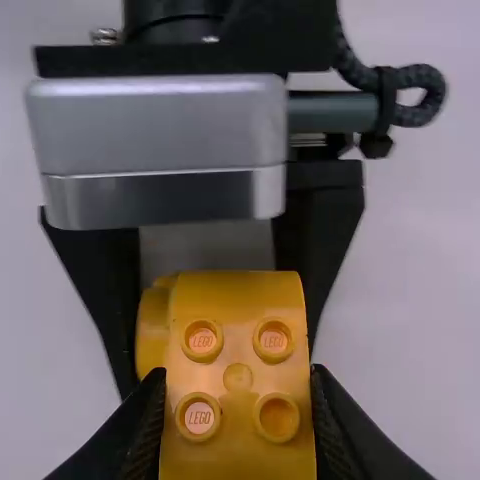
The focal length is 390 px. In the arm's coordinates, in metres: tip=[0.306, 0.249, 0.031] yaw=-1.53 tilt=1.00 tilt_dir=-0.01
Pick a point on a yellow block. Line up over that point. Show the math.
Yellow block: pixel (225, 332)
Where the gripper would land: (237, 388)
Gap right in the picture ≈ -0.004 m
Gap up in the picture ≈ 0.010 m
Picture right, in the arm's axes = (cos(yaw), sin(yaw)) = (cos(-1.53), sin(-1.53)) = (0.041, -0.999)
Picture up, in the arm's axes = (-sin(yaw), cos(yaw)) = (0.999, 0.041)
Move = gap right × picture right + gap up × picture up = -0.004 × (0.041, -0.999) + 0.010 × (0.999, 0.041) = (0.010, 0.004) m
Goal = tip + move = (0.306, 0.249) + (0.010, 0.004) = (0.316, 0.253) m
Length of the move = √(0.010² + 0.004²) = 0.011 m
Lined up to begin with (within 0.02 m)? 0.011 < 0.02, so yes
